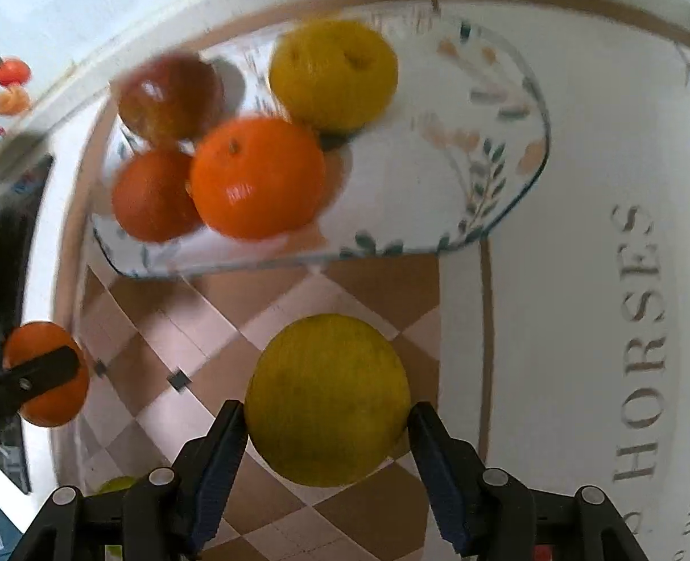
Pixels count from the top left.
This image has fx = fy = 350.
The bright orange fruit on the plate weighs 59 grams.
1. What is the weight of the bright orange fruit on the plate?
The bright orange fruit on the plate weighs 59 grams.
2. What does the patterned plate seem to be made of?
Glazed ceramic
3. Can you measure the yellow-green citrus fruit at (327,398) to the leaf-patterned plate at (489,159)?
Roughly 13.3 cm
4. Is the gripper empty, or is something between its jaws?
A round fruit is between them
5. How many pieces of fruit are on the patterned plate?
Four
